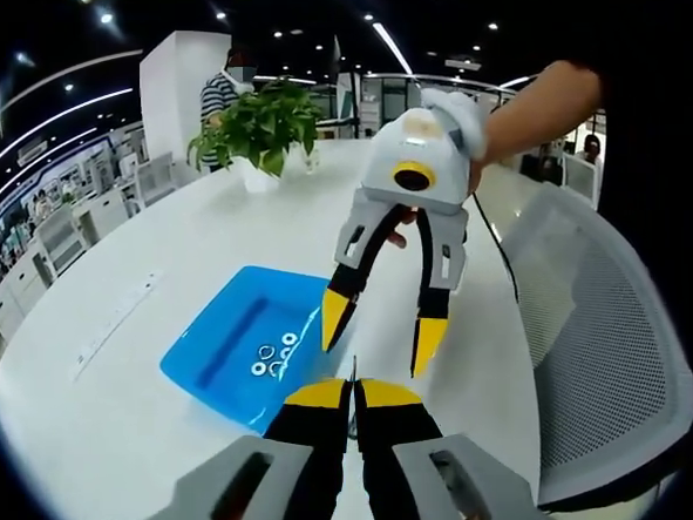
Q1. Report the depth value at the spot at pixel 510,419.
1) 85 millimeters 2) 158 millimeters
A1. 2

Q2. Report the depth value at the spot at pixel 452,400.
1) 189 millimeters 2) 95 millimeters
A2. 1

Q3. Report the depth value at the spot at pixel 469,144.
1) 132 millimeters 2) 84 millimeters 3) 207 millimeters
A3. 1

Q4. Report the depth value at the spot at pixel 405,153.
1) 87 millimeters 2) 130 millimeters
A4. 2

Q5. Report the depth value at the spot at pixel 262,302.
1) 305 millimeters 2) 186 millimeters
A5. 1

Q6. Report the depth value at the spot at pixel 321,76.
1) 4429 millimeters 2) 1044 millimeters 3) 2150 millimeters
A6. 1

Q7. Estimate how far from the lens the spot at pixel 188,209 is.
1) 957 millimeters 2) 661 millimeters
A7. 2

